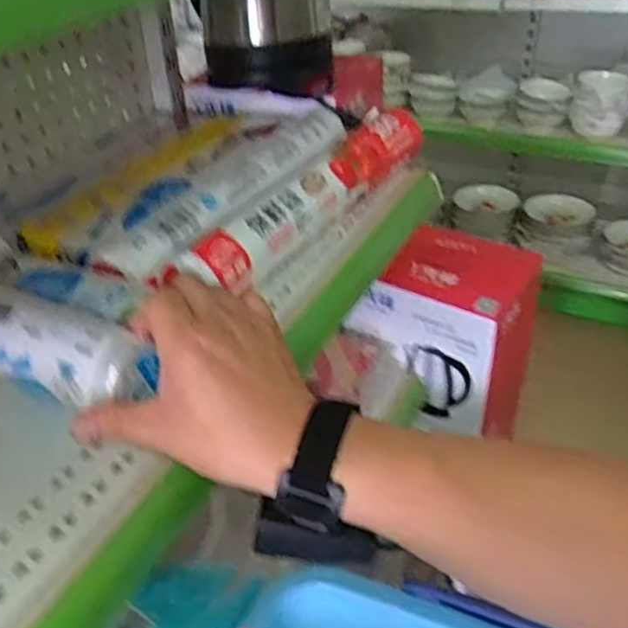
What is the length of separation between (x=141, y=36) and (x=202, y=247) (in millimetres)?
394

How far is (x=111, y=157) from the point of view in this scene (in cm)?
74.6

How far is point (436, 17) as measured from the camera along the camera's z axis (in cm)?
173.0

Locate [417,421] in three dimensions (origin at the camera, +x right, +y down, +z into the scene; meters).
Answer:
(0.134, 0.140, 0.898)

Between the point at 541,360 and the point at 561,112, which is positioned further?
the point at 541,360

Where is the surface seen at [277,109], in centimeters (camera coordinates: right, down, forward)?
(-4.1, -22.9, 74.8)

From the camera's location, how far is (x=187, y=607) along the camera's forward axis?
557 millimetres

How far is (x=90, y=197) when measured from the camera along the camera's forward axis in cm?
60.1

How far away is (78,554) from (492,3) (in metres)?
1.46

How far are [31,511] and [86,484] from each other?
0.107ft

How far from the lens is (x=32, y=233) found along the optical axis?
1.853 feet

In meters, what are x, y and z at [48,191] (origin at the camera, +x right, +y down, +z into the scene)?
(-0.281, -0.129, 0.695)

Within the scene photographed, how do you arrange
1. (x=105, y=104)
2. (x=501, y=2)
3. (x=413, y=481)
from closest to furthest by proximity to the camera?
(x=413, y=481) < (x=105, y=104) < (x=501, y=2)

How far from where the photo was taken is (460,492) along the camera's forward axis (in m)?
0.35

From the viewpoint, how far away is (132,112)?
2.575 ft

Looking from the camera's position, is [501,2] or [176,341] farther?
[501,2]

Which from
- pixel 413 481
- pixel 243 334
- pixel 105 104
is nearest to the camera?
pixel 413 481

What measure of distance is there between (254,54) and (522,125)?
100.7cm

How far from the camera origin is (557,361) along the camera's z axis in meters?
1.70

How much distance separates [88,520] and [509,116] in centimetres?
145.1

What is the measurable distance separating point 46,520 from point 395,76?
4.881 feet

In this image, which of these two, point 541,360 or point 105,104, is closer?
point 105,104

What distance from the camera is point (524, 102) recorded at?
1551 millimetres
